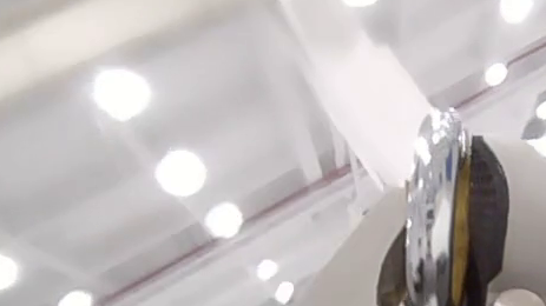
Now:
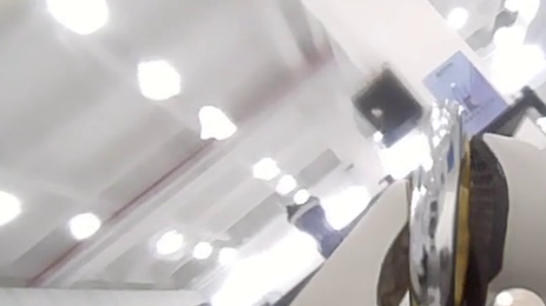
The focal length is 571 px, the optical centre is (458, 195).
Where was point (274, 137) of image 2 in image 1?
[281, 241]
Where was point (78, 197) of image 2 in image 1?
[75, 275]
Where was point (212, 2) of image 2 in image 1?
[247, 108]
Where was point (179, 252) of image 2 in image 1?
out of view
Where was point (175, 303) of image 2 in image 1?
out of view
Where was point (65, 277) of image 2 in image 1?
out of view
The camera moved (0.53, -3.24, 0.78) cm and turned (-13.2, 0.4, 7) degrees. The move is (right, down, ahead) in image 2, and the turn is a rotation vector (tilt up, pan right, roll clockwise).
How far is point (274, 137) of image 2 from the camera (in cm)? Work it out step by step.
In image 1: (281, 241)
Lens distortion: small
With the camera's turn undone = (281, 241) rotated by (13.2, -0.4, -7) degrees = (275, 131)
Disparity in y = 131 − 137 = -6 px, too small to triangulate
Depth ≈ 675.4 cm
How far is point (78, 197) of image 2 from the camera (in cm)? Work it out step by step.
In image 1: (75, 275)
Lens distortion: too large to triangulate
Depth ≈ 560.0 cm
